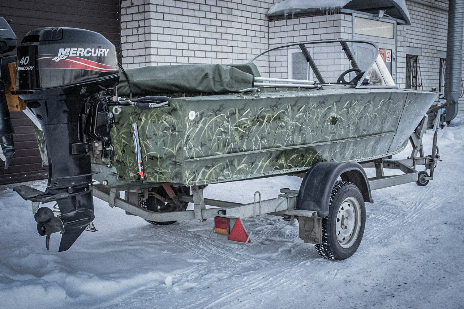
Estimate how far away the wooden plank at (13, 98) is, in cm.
338.3
